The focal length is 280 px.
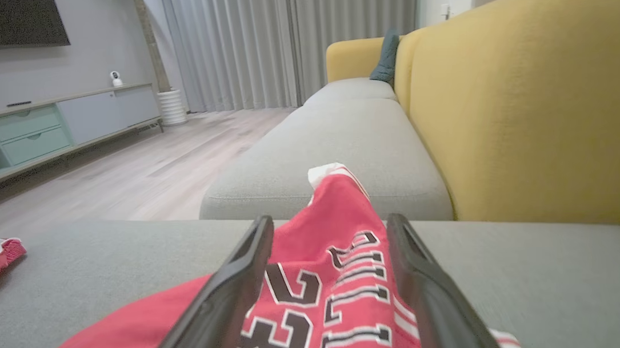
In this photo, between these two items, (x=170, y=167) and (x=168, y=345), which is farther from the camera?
(x=170, y=167)

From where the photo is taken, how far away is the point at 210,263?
33.0 cm

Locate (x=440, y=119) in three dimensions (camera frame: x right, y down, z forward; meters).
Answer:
(0.339, -0.142, 0.726)

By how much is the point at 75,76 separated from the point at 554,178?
3293mm

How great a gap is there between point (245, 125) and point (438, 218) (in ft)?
8.634

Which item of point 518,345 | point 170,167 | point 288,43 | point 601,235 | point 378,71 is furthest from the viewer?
point 288,43

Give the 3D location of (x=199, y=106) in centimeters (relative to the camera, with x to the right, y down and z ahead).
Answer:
(-150.5, -91.5, 402.2)

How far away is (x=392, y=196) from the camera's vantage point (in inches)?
21.50

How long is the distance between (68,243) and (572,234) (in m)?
0.710

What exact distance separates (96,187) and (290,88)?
2.469 metres

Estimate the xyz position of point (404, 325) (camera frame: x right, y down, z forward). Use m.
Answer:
(0.072, 0.115, 0.200)

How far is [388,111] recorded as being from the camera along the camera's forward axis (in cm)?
117.6

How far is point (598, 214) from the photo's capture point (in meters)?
0.409

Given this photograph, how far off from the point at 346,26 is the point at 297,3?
60.6cm

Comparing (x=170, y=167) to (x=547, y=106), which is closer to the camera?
(x=547, y=106)

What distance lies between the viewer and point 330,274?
0.256 metres

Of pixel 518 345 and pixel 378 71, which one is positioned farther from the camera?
pixel 378 71

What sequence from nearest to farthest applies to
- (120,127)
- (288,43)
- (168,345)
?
(168,345), (120,127), (288,43)

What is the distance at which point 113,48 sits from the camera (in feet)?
9.538

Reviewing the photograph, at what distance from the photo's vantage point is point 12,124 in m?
1.765

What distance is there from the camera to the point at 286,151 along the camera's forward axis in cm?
75.2

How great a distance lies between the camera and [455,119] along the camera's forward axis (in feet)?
1.933

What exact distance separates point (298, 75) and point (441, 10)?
74.80 inches
